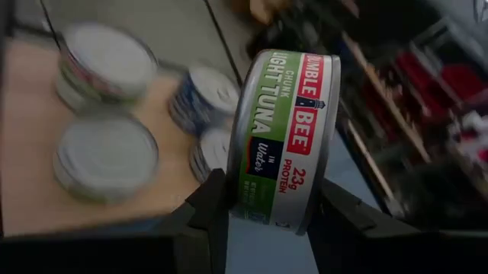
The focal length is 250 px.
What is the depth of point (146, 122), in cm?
31.4
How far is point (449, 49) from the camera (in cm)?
334.6
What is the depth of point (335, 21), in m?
3.590
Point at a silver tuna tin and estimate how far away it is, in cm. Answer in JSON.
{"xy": [283, 141], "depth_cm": 8.2}
